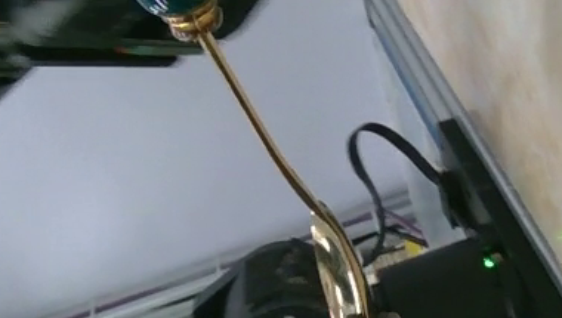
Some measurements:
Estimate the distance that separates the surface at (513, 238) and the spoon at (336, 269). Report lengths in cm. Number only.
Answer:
15
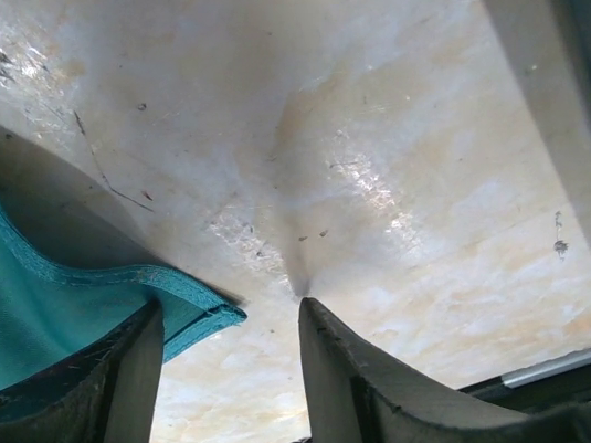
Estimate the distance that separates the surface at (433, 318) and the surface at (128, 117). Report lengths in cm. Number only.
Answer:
13
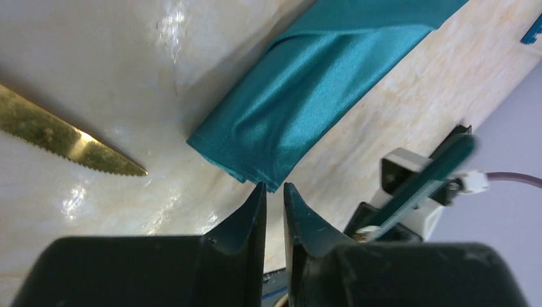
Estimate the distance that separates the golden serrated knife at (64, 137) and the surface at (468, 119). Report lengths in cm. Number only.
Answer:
72
